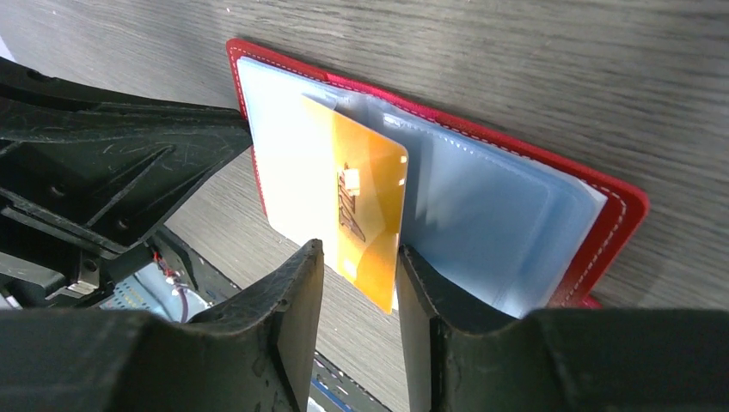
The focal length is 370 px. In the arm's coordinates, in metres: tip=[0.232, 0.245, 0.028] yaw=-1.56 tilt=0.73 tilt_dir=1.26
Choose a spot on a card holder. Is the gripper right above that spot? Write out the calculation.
Card holder: at (623, 212)
Going straight down, the gripper lands at: (367, 242)
Gap right in the picture ≈ 0.074 m
Gap up in the picture ≈ 0.048 m
Picture right, in the arm's axes = (cos(yaw), sin(yaw)) = (cos(-1.56), sin(-1.56)) = (0.011, -1.000)
Picture up, in the arm's axes = (-sin(yaw), cos(yaw)) = (1.000, 0.011)
Move = gap right × picture right + gap up × picture up = 0.074 × (0.011, -1.000) + 0.048 × (1.000, 0.011) = (0.049, -0.073) m
Goal = tip + move = (0.232, 0.245) + (0.049, -0.073) = (0.281, 0.172) m
Length of the move = √(0.049² + (-0.073)²) = 0.088 m
Lined up (within 0.02 m)? 0.088 ≥ 0.02, so no
